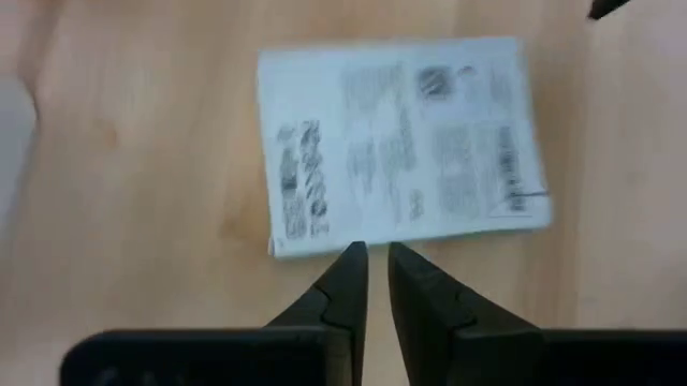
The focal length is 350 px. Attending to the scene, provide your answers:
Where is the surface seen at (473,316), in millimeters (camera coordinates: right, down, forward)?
(23, 21, 61)

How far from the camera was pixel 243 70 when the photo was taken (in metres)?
0.165

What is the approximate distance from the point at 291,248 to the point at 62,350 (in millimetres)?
103

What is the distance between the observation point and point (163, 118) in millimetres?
158

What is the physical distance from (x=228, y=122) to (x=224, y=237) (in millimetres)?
53

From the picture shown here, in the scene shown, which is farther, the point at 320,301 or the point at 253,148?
the point at 253,148

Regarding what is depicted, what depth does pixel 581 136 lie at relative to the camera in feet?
0.562

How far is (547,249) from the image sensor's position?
0.162 metres

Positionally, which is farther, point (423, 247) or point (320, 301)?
point (423, 247)

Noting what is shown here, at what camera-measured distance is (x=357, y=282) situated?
0.250 ft

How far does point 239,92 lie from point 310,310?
129 millimetres

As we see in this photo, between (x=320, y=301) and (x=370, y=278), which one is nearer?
(x=320, y=301)

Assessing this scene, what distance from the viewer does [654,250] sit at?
163 mm

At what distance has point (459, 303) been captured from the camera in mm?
66

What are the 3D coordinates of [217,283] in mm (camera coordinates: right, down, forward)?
(-56, 37, 149)

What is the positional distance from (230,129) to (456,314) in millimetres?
133

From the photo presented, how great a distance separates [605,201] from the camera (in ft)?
0.546
